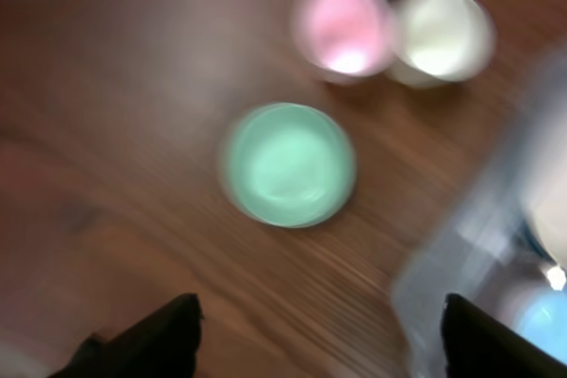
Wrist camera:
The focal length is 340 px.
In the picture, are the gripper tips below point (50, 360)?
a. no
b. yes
a
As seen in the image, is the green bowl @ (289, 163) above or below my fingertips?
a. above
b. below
a
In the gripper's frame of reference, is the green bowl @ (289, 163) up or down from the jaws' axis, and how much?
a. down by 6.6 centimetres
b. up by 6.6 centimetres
a
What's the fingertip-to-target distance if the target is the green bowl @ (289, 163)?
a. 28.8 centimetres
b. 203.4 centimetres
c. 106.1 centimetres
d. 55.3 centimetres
a
